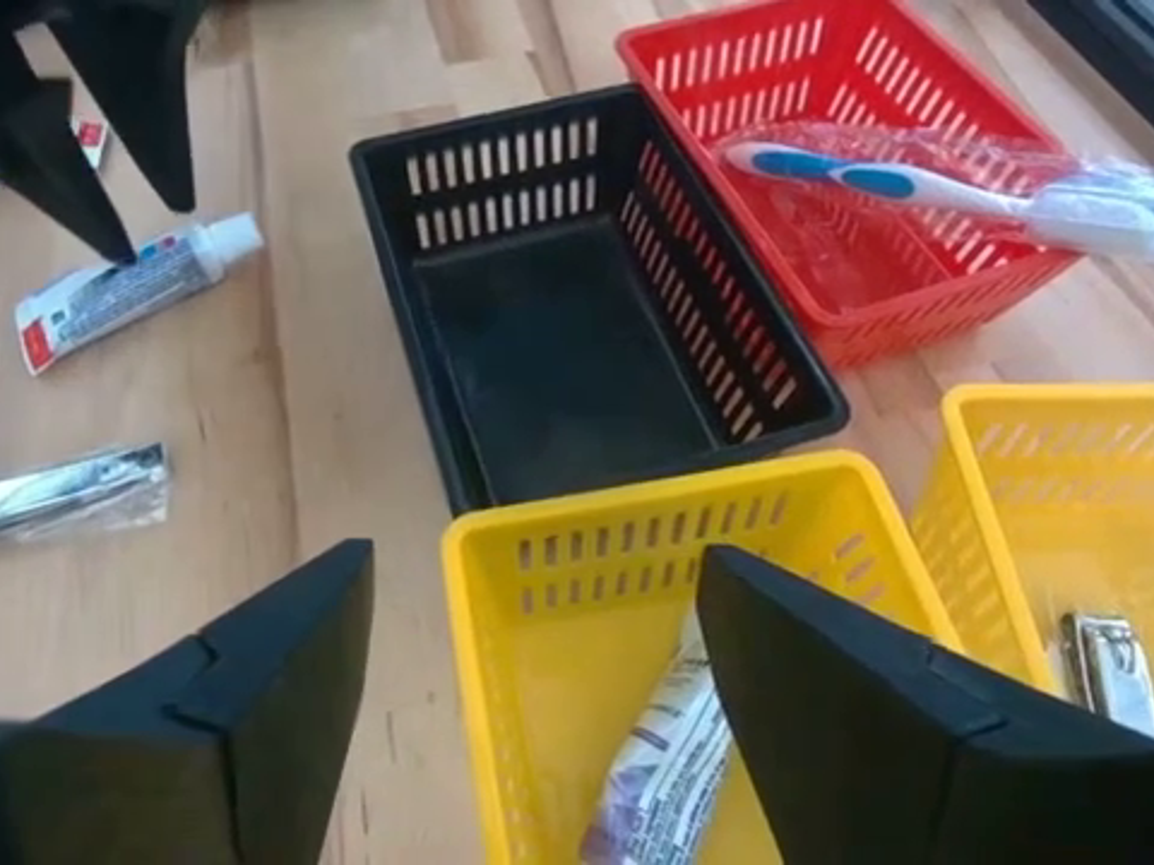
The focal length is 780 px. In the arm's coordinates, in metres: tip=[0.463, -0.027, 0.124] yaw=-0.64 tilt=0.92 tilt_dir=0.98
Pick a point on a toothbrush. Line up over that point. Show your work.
Toothbrush: at (921, 186)
Spot straight below the gripper: (545, 746)
Offset right in the image ≈ 0.135 m
Offset up in the image ≈ 0.173 m
Image right, in the arm's axes = (cos(yaw), sin(yaw)) = (cos(-0.64), sin(-0.64)) = (0.802, -0.597)
Image up, in the arm's axes = (-sin(yaw), cos(yaw)) = (0.597, 0.802)
Move = offset right · image right + offset up · image up = 0.135 · (0.802, -0.597) + 0.173 · (0.597, 0.802) = (0.212, 0.058) m
Target = tip + move = (0.463, -0.027) + (0.212, 0.058) = (0.675, 0.031) m
Length of the move = √(0.212² + 0.058²) = 0.220 m
Lined up before the move (within 0.02 m)? 0.220 ≥ 0.02, so no
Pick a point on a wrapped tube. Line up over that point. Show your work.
Wrapped tube: at (664, 746)
Spot straight below the gripper: (545, 746)
Offset right in the image ≈ 0.030 m
Offset up in the image ≈ -0.004 m
Image right, in the arm's axes = (cos(yaw), sin(yaw)) = (cos(-0.64), sin(-0.64)) = (0.802, -0.597)
Image up, in the arm's axes = (-sin(yaw), cos(yaw)) = (0.597, 0.802)
Move = offset right · image right + offset up · image up = 0.030 · (0.802, -0.597) + (-0.004) · (0.597, 0.802) = (0.022, -0.021) m
Target = tip + move = (0.463, -0.027) + (0.022, -0.021) = (0.485, -0.048) m
Length of the move = √(0.022² + (-0.021)²) = 0.030 m
Lined up before the move (within 0.02 m)? 0.030 ≥ 0.02, so no
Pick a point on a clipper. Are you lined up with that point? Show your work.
Clipper: at (1099, 661)
Spot straight below the gripper: (545, 746)
Offset right in the image ≈ 0.155 m
Offset up in the image ≈ 0.021 m
Image right, in the arm's axes = (cos(yaw), sin(yaw)) = (cos(-0.64), sin(-0.64)) = (0.802, -0.597)
Image up, in the arm's axes = (-sin(yaw), cos(yaw)) = (0.597, 0.802)
Move = offset right · image right + offset up · image up = 0.155 · (0.802, -0.597) + 0.021 · (0.597, 0.802) = (0.137, -0.076) m
Target = tip + move = (0.463, -0.027) + (0.137, -0.076) = (0.600, -0.103) m
Length of the move = √(0.137² + (-0.076)²) = 0.157 m
Lined up (within 0.02 m)? 0.157 ≥ 0.02, so no
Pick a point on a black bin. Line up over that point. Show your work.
Black bin: at (556, 313)
Spot straight below the gripper: (545, 746)
Offset right in the image ≈ 0.009 m
Offset up in the image ≈ 0.155 m
Image right, in the arm's axes = (cos(yaw), sin(yaw)) = (cos(-0.64), sin(-0.64)) = (0.802, -0.597)
Image up, in the arm's axes = (-sin(yaw), cos(yaw)) = (0.597, 0.802)
Move = offset right · image right + offset up · image up = 0.009 · (0.802, -0.597) + 0.155 · (0.597, 0.802) = (0.100, 0.119) m
Target = tip + move = (0.463, -0.027) + (0.100, 0.119) = (0.563, 0.092) m
Length of the move = √(0.100² + 0.119²) = 0.155 m
Lined up before the move (within 0.02 m)? 0.155 ≥ 0.02, so no
